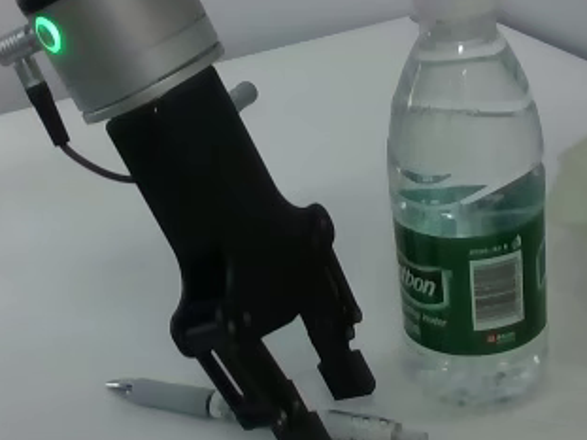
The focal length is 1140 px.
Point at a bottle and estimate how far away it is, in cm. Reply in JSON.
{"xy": [465, 144], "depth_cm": 41.6}
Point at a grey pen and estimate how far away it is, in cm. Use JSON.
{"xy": [163, 397], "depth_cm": 50.6}
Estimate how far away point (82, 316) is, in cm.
58.7
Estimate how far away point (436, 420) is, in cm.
46.9
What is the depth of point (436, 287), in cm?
44.0
